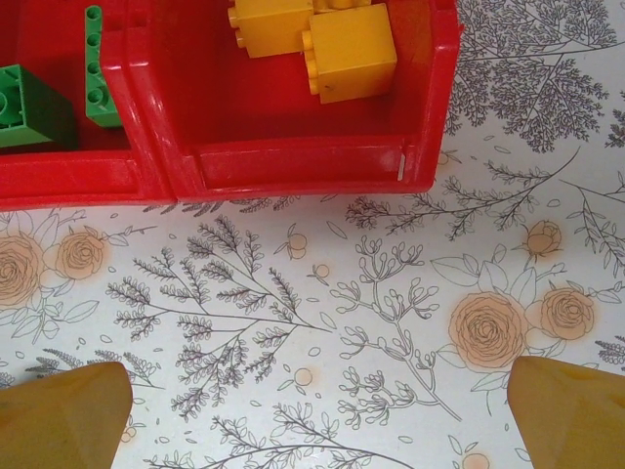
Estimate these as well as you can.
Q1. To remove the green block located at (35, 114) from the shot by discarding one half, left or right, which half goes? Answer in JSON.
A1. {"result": "left"}

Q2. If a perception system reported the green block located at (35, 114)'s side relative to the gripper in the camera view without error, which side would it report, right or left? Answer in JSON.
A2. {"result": "left"}

